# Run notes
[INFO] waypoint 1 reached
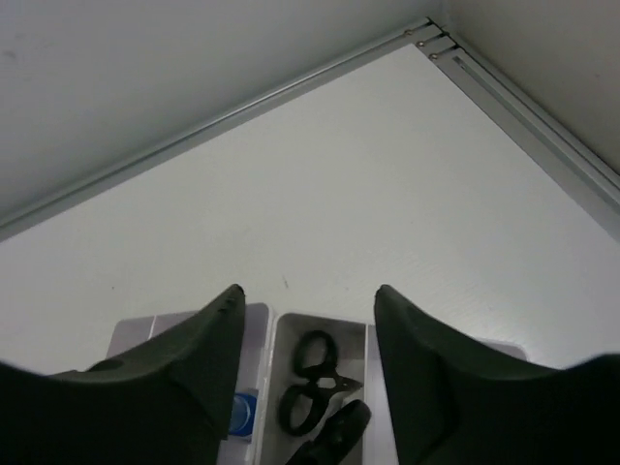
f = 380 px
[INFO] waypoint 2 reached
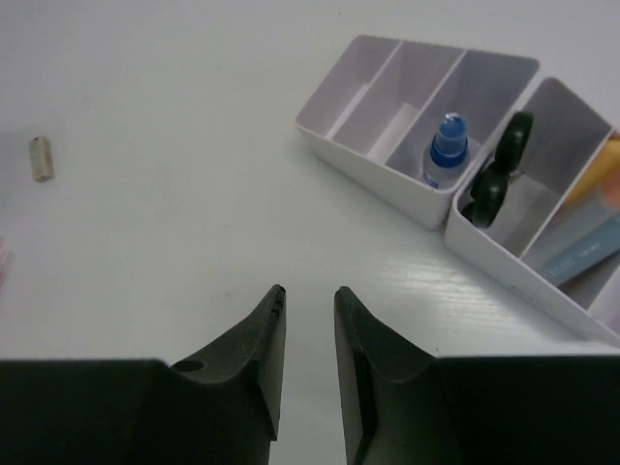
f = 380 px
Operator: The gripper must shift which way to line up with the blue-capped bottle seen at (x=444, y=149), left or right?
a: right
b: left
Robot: a
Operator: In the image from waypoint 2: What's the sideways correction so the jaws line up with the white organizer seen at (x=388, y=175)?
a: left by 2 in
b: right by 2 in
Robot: b
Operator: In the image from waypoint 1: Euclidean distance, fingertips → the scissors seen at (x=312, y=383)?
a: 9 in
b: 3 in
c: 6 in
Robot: b
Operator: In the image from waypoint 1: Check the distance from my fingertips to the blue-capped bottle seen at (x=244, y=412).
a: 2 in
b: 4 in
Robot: b
